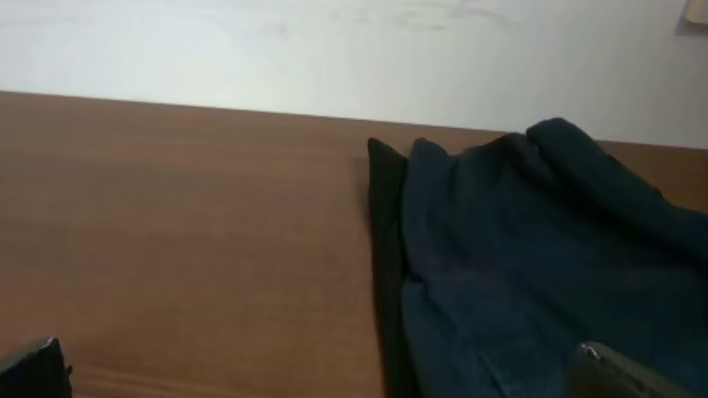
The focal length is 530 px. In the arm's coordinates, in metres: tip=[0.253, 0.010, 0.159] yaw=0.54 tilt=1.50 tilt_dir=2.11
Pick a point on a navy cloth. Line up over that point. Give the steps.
Navy cloth: pixel (558, 257)
Going straight down, the gripper lands: below the picture
Error right in the picture: about 0.184 m
Error up in the picture: about 0.247 m
Picture right, in the arm's axes = (cos(yaw), sin(yaw)) = (cos(0.54), sin(0.54)) = (0.858, 0.514)
Picture up, in the arm's axes = (-sin(yaw), cos(yaw)) = (-0.514, 0.858)
Move = error right * picture right + error up * picture up = 0.184 * (0.858, 0.514) + 0.247 * (-0.514, 0.858) = (0.031, 0.307) m
New position = tip + move = (0.253, 0.010) + (0.031, 0.307) = (0.284, 0.317) m
Length of the move = sqrt(0.031^2 + 0.307^2) = 0.309 m
Lined up to begin with (within 0.02 m)? 0.309 >= 0.02, so no
